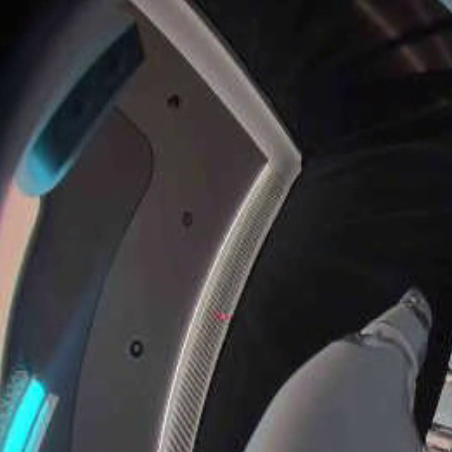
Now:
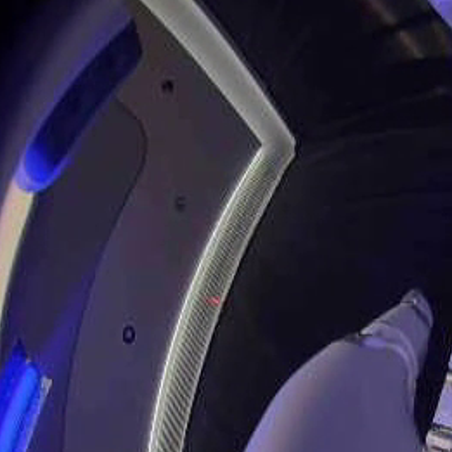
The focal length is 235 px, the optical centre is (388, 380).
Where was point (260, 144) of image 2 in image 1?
[267, 160]
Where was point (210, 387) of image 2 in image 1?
[218, 402]
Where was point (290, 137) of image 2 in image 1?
[296, 153]
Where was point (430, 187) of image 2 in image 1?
[437, 202]
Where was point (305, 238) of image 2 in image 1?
[312, 254]
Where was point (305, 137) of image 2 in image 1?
[311, 153]
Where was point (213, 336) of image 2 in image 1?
[221, 352]
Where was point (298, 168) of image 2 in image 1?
[304, 184]
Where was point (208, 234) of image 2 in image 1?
[215, 250]
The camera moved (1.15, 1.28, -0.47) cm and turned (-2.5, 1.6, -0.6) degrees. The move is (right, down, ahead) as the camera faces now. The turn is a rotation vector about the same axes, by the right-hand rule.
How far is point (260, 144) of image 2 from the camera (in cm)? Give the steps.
Same point in image 1: (267, 160)
Lens distortion: too large to triangulate
Depth ≈ 121.6 cm
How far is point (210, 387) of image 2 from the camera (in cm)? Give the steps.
Same point in image 1: (218, 402)
Lens distortion: too large to triangulate
Depth ≈ 109.9 cm
